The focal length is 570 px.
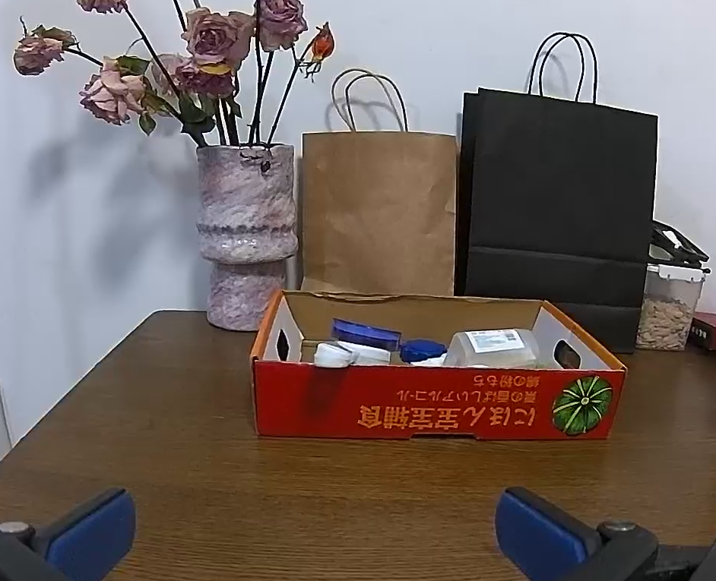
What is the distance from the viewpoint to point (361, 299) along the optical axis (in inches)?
26.29

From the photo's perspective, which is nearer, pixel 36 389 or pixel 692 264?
pixel 692 264

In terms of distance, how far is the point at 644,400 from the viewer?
0.567 meters

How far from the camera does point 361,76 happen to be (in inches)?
28.84

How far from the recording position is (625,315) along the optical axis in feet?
2.312

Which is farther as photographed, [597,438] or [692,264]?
[692,264]

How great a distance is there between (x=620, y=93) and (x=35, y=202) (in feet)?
3.002

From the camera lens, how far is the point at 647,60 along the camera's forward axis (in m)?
0.733

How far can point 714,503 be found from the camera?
376mm

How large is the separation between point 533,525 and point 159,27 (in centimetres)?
82.1

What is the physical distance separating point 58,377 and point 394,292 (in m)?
0.593

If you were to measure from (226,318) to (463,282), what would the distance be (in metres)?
0.315

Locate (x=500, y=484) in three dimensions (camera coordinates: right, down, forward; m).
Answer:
(0.111, 0.146, 0.405)

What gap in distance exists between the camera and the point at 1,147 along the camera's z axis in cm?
77.0

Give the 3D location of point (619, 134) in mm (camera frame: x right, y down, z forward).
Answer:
(337, -206, 658)

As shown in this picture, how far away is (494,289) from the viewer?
706 millimetres

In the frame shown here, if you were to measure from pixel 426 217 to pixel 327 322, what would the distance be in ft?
0.619

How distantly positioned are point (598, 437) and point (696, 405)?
0.599 feet

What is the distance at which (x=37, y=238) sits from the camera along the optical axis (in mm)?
809

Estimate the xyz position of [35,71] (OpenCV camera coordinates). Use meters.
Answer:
(-0.401, -0.292, 0.601)

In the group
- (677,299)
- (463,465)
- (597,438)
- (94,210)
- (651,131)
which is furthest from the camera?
(94,210)

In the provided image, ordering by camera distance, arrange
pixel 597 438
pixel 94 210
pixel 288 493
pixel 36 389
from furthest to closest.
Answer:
1. pixel 36 389
2. pixel 94 210
3. pixel 597 438
4. pixel 288 493

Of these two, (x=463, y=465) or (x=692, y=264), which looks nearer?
(x=463, y=465)
